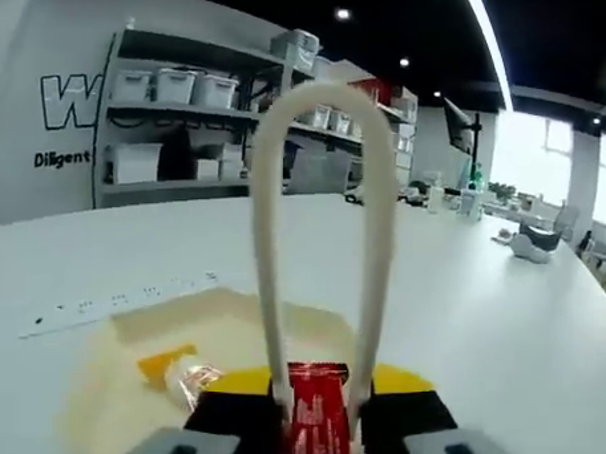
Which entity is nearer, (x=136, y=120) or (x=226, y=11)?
(x=136, y=120)

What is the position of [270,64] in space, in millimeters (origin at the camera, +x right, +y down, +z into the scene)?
(-305, -1443, 2177)

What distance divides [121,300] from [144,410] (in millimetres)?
169

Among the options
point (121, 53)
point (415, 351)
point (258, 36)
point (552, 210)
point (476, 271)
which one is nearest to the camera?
point (415, 351)

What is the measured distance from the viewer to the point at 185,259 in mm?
396

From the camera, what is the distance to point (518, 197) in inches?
105.32

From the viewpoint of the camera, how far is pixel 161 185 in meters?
1.728

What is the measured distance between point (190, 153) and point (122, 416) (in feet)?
7.474

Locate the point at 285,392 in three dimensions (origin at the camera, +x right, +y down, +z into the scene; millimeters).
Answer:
(-6, 49, 73)

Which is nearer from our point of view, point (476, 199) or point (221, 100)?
point (476, 199)

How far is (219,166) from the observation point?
7.687ft

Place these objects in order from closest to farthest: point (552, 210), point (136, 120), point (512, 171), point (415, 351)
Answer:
1. point (415, 351)
2. point (136, 120)
3. point (552, 210)
4. point (512, 171)

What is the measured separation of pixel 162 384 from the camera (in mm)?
144

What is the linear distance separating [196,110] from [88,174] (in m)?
1.061

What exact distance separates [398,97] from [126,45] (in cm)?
416.3

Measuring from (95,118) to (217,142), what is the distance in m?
1.243

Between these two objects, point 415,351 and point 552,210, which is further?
point 552,210

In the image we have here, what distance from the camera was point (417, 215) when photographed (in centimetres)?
101.9

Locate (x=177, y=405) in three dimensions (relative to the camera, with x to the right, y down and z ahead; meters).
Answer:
(-0.081, 0.109, 0.136)

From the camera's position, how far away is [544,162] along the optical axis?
3.726 m

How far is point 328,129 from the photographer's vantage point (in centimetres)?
285.6

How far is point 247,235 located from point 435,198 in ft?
2.992

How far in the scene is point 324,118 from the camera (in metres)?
2.752
